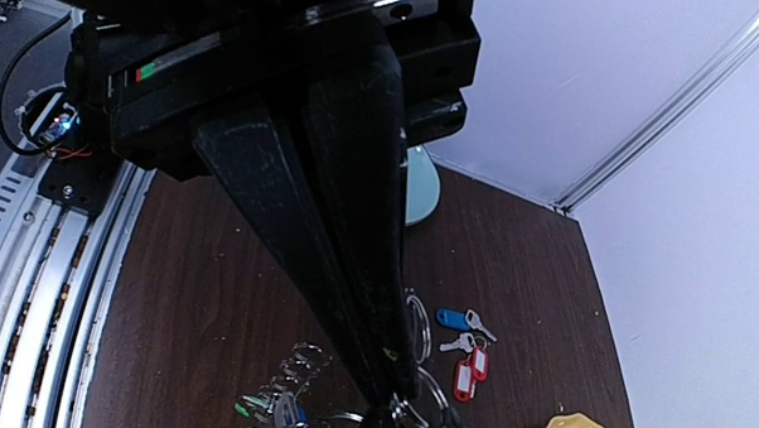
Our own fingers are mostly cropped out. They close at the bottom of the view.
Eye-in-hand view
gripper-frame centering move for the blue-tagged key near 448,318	right 48 mm; down 232 mm
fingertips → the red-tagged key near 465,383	381 mm
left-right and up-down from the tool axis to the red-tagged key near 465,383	right 65 mm; down 274 mm
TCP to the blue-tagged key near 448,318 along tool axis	321 mm
